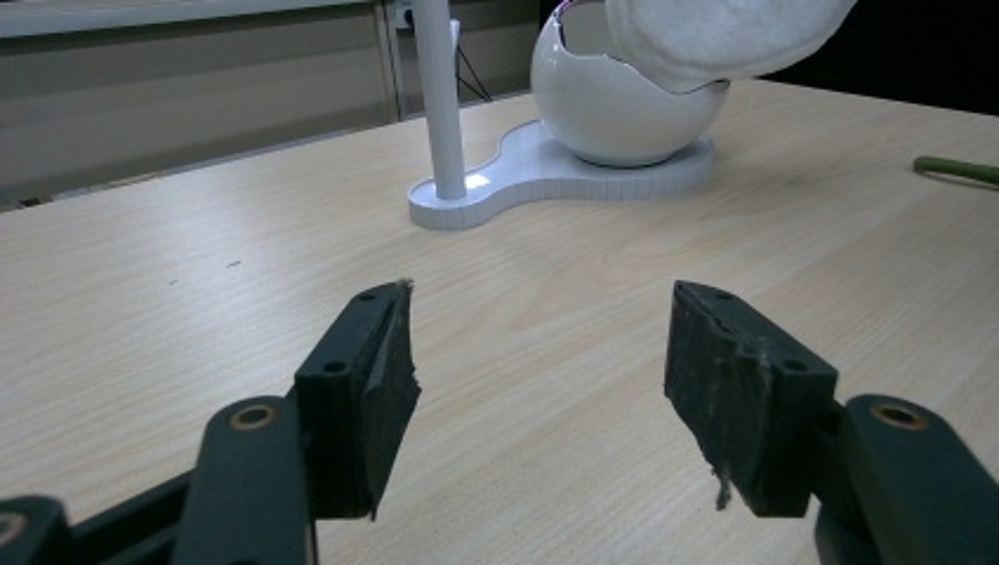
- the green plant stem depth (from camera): 358 mm
